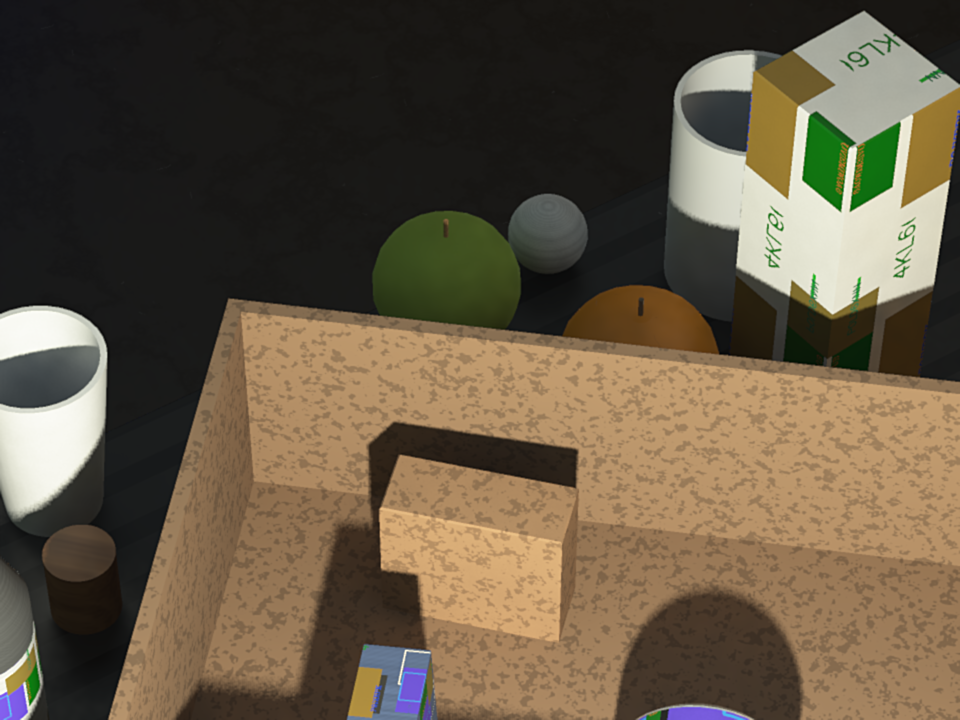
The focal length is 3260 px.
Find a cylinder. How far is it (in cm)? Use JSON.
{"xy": [82, 579], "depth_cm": 145.7}
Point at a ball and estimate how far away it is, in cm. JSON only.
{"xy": [547, 233], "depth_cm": 161.1}
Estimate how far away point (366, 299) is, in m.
2.69
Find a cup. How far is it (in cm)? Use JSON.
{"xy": [56, 436], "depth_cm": 146.2}
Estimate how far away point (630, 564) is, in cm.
151.0
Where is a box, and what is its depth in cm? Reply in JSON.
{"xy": [478, 548], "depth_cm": 144.2}
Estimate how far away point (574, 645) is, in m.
1.48
